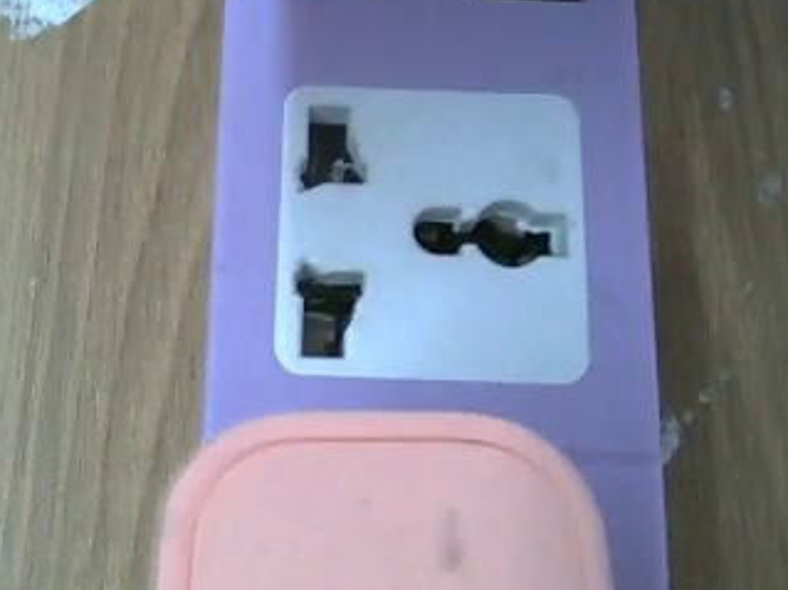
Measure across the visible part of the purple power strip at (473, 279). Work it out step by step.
Physical span ≈ 4.8 cm
Edges: (211, 293), (650, 271)
Apparent span = √((650 − 211)² + (293 − 271)²) = 440 px
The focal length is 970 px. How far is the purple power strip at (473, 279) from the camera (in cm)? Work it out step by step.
Distance = focal length × physical span ÷ apparent span = 970 × 4.8 ÷ 440 = 10.6 cm
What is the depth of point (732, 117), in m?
0.142
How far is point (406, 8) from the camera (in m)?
0.114
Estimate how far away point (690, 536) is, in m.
0.128
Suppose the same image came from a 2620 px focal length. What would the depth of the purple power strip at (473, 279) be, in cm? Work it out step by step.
Distance = focal length × physical span ÷ apparent span = 2620 × 4.8 ÷ 440 = 28.6 cm
